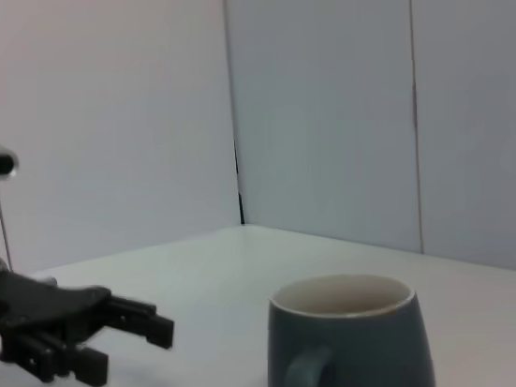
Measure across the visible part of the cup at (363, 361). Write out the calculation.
Actual size ≈ 8.9 cm
Edges: (268, 361), (432, 361)
Apparent size = 432 − 268 = 164 px
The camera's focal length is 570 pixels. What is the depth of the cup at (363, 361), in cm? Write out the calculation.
Distance from the camera = focal length × actual size ÷ apparent size = 570 × 8.9 ÷ 164 = 30.9 cm
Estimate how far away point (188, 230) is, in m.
1.016
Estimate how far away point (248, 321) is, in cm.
54.8
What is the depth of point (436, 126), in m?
0.667
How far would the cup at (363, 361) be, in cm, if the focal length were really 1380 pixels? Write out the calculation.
Distance from the camera = focal length × actual size ÷ apparent size = 1380 × 8.9 ÷ 164 = 74.9 cm
